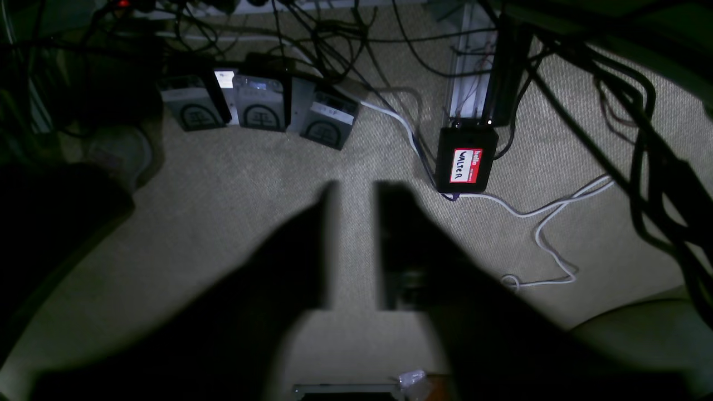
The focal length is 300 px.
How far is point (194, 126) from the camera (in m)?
0.545
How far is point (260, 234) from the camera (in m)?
0.754
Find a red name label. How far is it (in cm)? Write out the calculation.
Position in the image: (467, 165)
Edge pixels: (463, 183), (468, 148)
Size in pixels = sqrt((468 - 463)^2 + (183 - 148)^2) = 35 px
Actual size ≈ 6.9 cm
Distance = focal length * actual size / size in pixels = 300 * 6.9 / 35 = 59.1 cm
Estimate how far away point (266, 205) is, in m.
0.702
